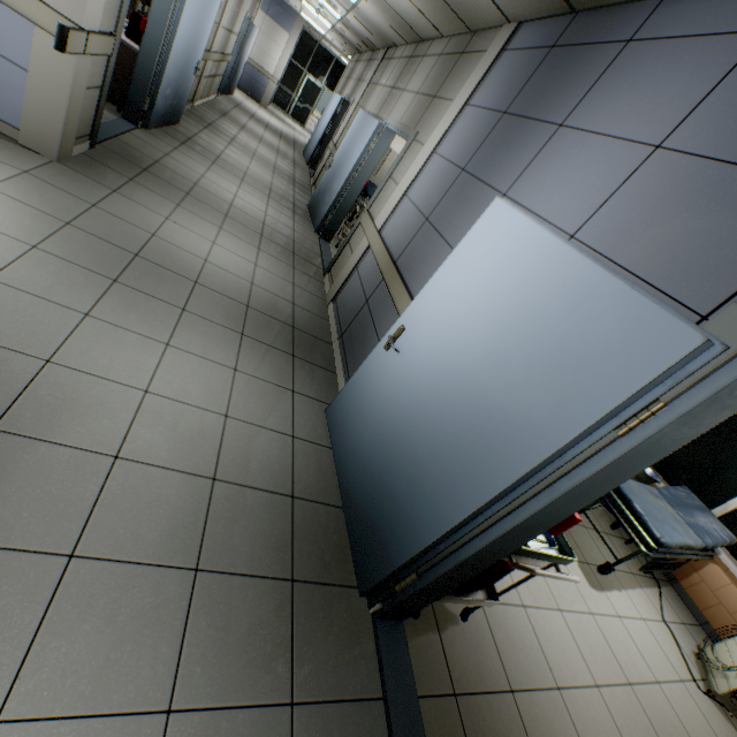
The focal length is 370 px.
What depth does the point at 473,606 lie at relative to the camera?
239 centimetres

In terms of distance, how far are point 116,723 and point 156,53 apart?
6.70 metres

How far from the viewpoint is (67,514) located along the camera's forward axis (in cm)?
160

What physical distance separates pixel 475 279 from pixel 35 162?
4.00 metres

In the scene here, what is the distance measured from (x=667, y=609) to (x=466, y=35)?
708cm

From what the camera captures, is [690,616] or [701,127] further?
[690,616]

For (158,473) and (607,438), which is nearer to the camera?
(607,438)

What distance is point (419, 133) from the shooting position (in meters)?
4.39

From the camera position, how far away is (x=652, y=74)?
1.88m

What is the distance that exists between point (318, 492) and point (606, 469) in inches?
67.8

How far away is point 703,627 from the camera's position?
4.46 m

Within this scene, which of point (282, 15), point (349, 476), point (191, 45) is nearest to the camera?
point (349, 476)

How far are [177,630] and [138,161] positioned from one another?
5.14m

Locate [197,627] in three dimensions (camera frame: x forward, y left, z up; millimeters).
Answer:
(1587, 736, -1113)

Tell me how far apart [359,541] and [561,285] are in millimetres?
1798

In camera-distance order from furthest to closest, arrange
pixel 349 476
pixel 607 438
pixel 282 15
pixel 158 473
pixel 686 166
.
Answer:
pixel 282 15 → pixel 349 476 → pixel 158 473 → pixel 686 166 → pixel 607 438

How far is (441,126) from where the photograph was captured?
12.6ft

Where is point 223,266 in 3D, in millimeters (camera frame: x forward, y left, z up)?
(3934, 1543, 1088)

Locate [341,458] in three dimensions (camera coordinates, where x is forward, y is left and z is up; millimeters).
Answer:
(2688, 197, -659)

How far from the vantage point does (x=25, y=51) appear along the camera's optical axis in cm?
302

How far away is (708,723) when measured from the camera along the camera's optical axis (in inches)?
126

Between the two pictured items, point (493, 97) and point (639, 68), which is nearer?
point (639, 68)

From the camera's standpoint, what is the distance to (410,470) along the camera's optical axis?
208cm
